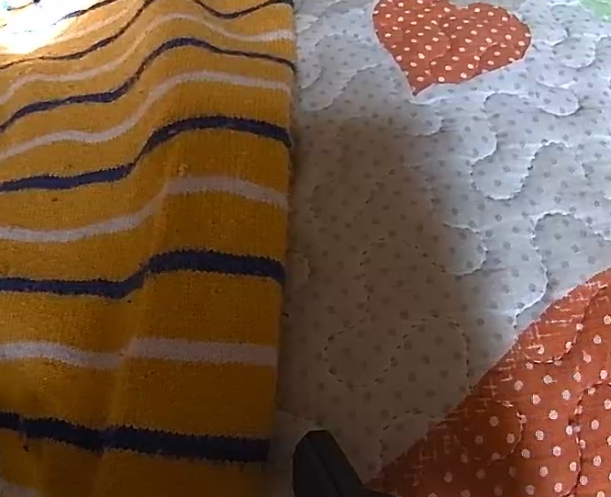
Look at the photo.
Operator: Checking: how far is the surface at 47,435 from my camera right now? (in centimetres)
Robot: 12.5
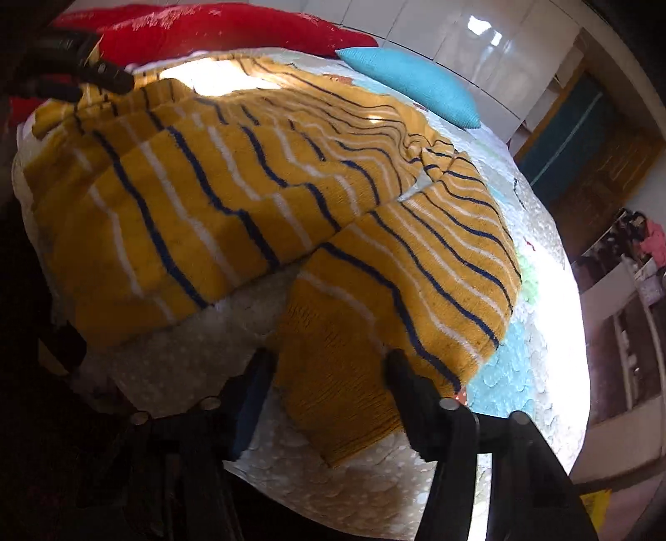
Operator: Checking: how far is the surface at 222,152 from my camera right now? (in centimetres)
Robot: 13.8
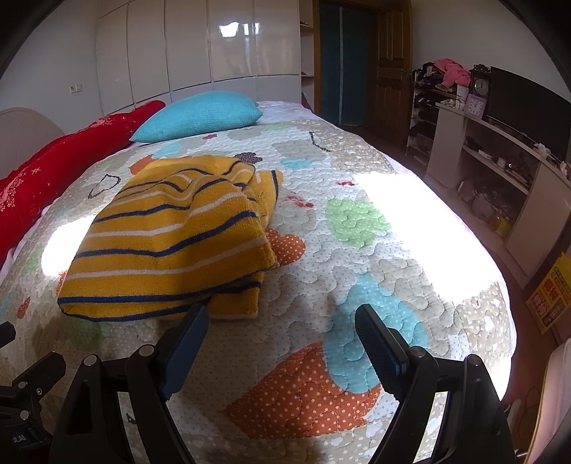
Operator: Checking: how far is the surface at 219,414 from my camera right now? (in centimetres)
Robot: 10.8
